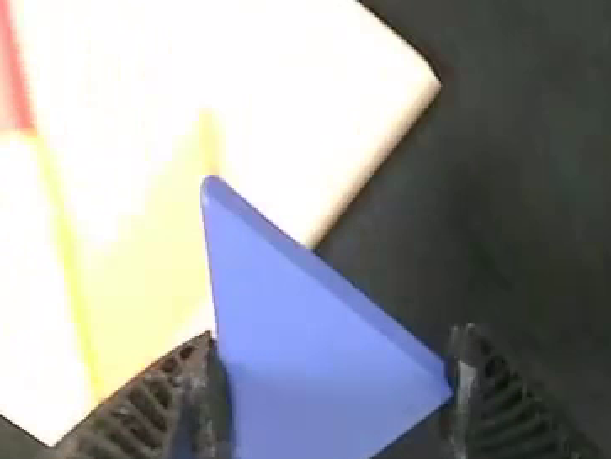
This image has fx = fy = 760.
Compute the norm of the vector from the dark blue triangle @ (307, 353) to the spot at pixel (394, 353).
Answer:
0.014 metres
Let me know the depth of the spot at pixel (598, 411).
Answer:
0.188 metres
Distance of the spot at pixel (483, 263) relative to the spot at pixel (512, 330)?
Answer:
0.019 metres
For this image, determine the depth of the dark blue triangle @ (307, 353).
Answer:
0.122 metres
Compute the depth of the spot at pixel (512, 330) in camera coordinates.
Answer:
0.182 metres
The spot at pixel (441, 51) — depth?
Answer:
0.166 metres
